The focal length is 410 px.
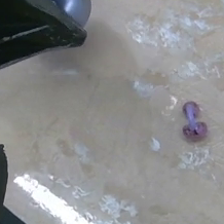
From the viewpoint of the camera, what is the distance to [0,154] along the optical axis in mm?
142

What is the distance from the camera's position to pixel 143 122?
0.317m

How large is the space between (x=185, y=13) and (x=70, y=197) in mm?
175

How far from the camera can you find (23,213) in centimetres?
32.5

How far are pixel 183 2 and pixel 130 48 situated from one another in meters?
0.058

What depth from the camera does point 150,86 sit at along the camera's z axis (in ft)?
1.059

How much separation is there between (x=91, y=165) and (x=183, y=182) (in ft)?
0.237

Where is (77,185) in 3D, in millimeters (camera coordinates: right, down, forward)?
(-27, 57, 319)

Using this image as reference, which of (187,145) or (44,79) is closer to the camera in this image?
(187,145)

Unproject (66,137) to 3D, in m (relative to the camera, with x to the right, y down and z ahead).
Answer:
(-0.037, 0.020, 0.332)

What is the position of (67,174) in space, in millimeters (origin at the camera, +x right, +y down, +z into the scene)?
(-35, 49, 324)

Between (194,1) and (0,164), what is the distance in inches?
9.59

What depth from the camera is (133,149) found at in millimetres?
314

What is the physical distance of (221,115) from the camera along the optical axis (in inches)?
11.87

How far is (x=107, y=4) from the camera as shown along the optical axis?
35.3 centimetres

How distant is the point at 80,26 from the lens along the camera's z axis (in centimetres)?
27.6

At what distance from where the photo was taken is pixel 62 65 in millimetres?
350

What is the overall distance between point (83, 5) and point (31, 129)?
12.0 centimetres

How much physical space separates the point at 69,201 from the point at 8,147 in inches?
2.85

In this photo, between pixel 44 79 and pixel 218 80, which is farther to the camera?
pixel 44 79
